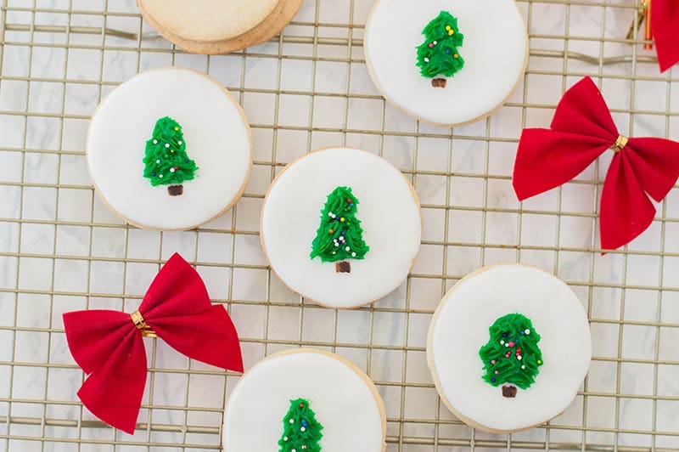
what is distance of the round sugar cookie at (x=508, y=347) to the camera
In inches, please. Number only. 18.9
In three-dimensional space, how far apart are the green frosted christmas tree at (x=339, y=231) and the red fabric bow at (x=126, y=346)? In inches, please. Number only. 3.9
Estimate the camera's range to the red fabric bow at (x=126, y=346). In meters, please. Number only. 0.486
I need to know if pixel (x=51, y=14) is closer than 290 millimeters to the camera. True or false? False.
